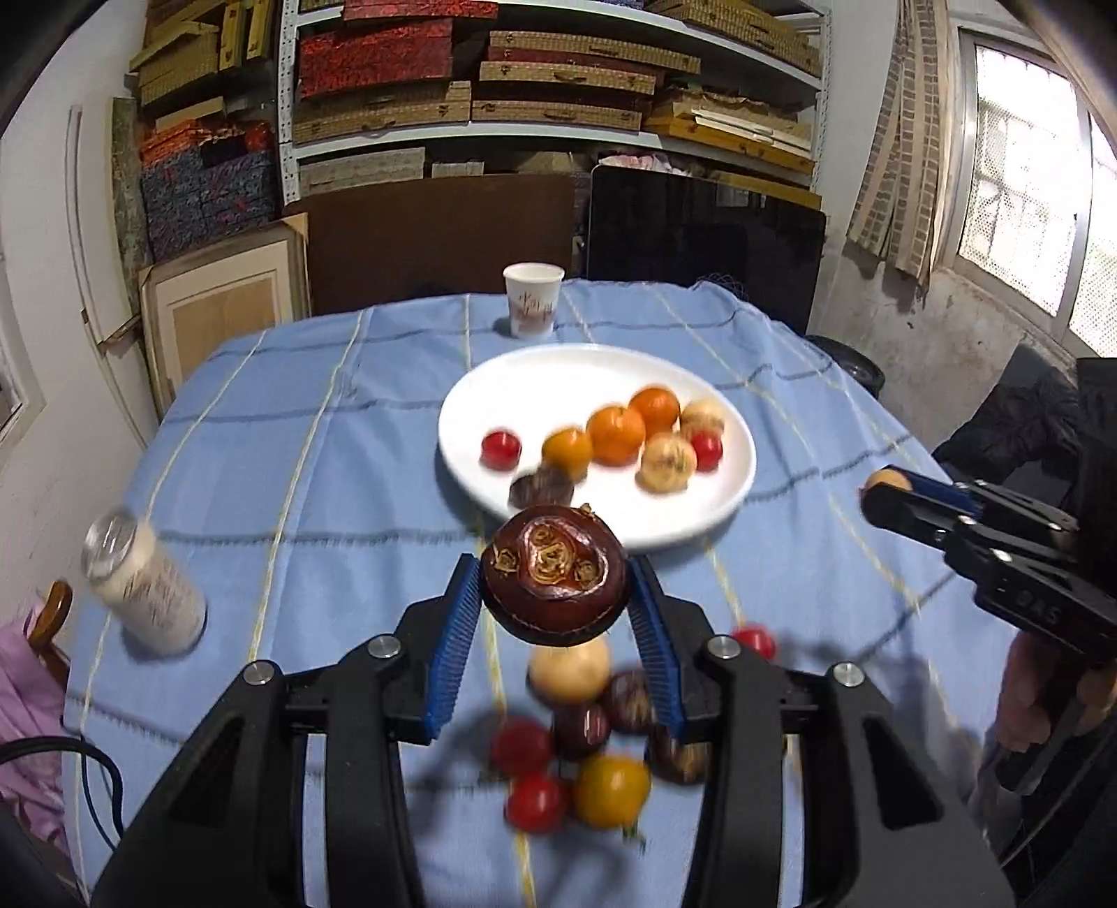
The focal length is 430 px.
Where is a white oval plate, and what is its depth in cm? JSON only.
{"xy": [533, 392], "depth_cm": 40.3}
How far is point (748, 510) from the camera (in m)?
0.318
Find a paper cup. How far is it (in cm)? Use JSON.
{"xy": [533, 285], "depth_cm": 46.5}
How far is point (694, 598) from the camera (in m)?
0.258
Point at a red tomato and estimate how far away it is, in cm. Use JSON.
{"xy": [537, 802], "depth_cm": 14.5}
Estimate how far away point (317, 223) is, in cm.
98.9
